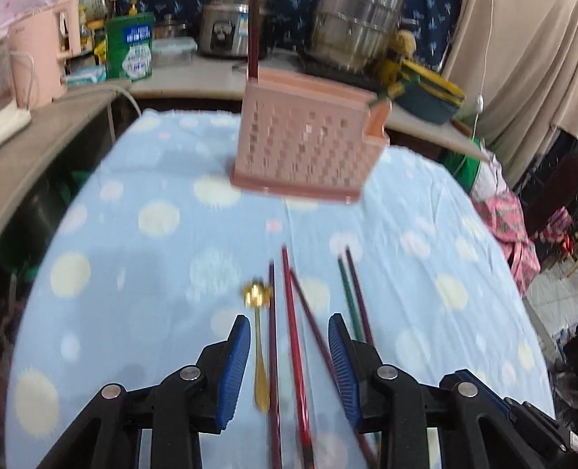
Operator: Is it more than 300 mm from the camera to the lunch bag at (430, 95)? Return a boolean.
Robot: true
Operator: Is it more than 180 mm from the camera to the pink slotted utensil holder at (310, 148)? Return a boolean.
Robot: true
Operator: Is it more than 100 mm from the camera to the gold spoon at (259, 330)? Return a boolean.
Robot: true
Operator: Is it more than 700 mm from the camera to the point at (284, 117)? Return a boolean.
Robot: false
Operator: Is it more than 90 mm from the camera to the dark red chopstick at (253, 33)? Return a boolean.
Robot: true
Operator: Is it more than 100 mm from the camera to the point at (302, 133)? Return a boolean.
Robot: true
